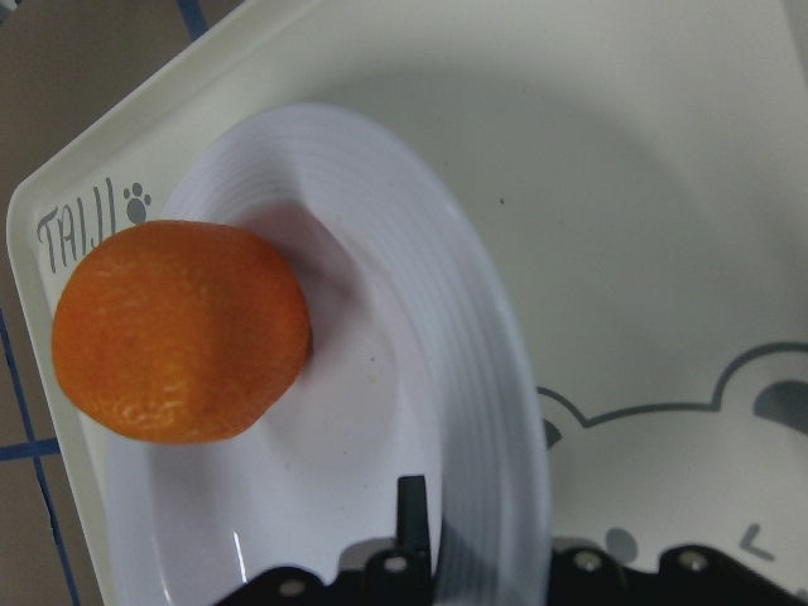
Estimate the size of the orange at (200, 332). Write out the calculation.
Actual size ≈ 7.4 cm
Opposite edges: (53, 332), (309, 332)
Size in the image = 309 - 53 = 256 px
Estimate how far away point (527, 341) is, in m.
0.18
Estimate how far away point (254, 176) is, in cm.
17.7
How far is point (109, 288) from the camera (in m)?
0.15
